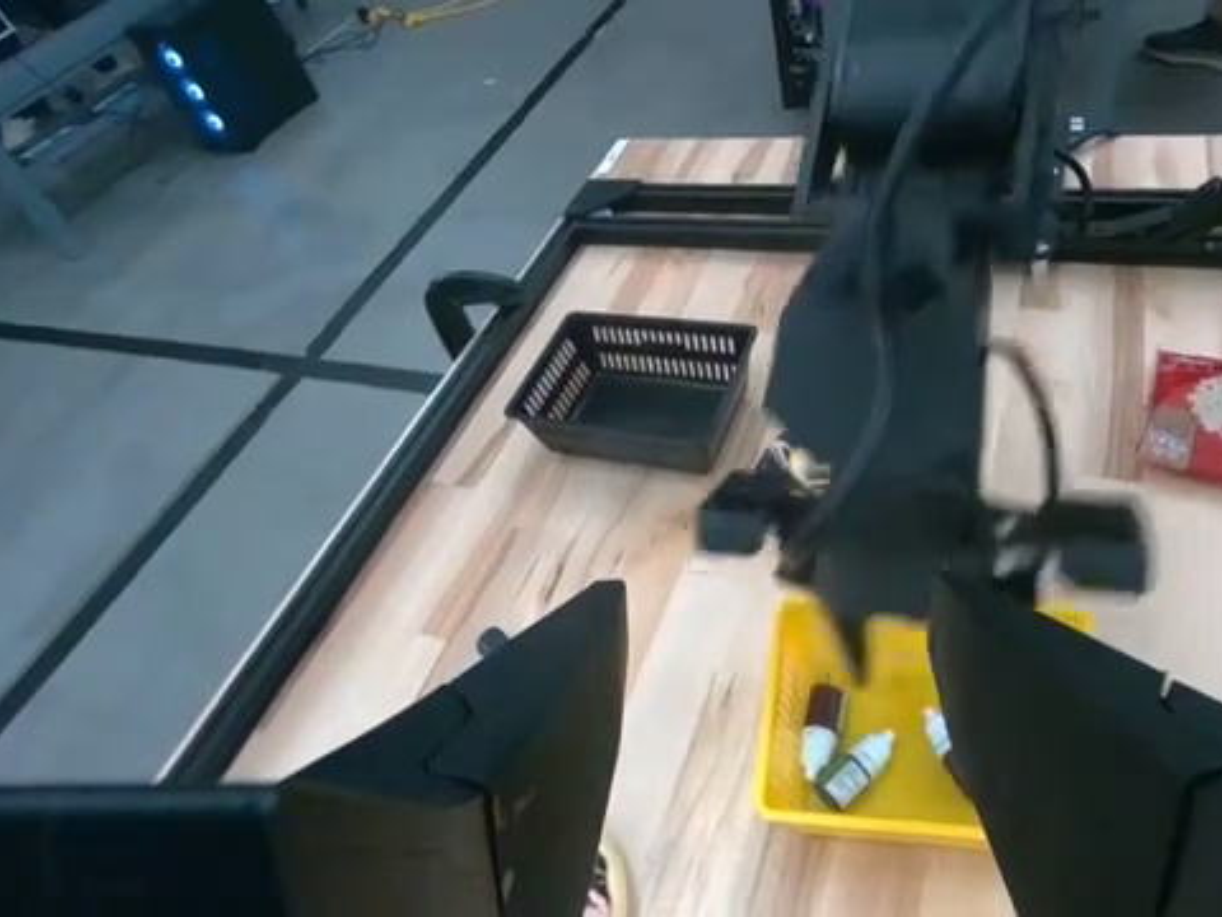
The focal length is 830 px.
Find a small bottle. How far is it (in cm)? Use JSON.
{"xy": [851, 773], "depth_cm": 40.4}
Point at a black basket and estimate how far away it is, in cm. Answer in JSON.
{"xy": [637, 380], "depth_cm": 64.9}
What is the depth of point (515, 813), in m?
0.062
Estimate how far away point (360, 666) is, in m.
0.525
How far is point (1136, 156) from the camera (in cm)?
72.4
